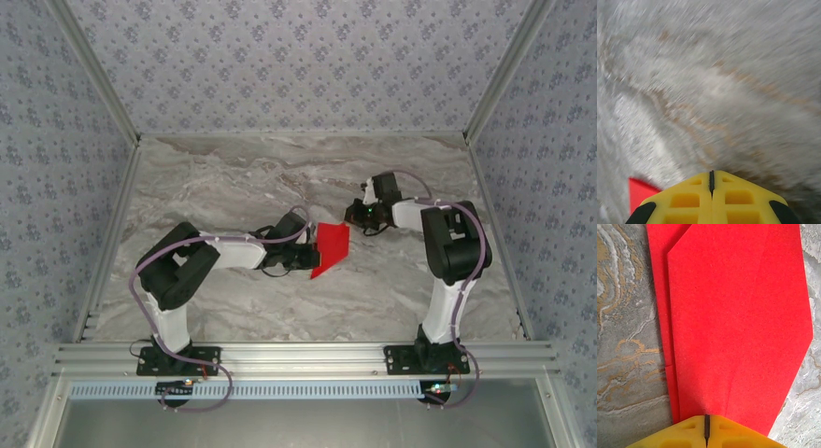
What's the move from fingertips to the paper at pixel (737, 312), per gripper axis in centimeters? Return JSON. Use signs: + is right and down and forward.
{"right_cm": 1.4, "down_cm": -4.6, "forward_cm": 2.6}

